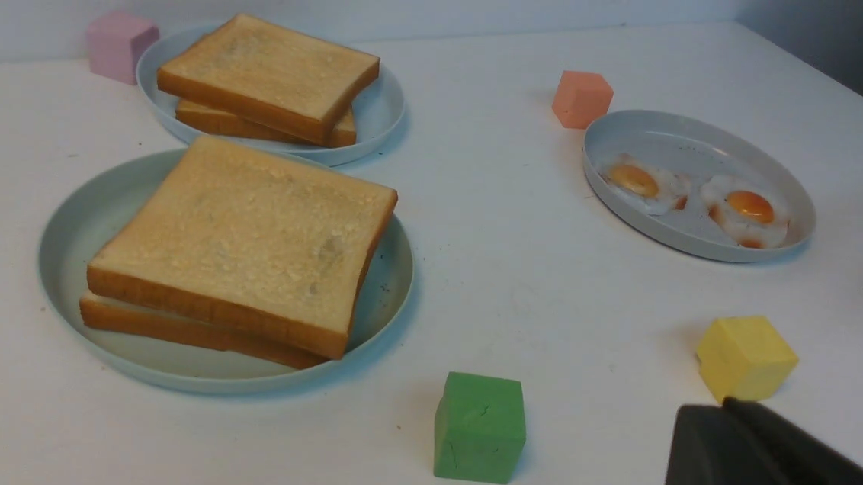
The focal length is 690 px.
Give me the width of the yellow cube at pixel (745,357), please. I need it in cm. About 4.7 cm.
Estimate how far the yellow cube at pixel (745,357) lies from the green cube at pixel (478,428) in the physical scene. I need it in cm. Estimated: 16.1 cm.
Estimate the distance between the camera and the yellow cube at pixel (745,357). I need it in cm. It's roughly 35.9 cm from the lens.
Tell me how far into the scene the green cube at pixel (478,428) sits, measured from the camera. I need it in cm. About 28.4 cm.
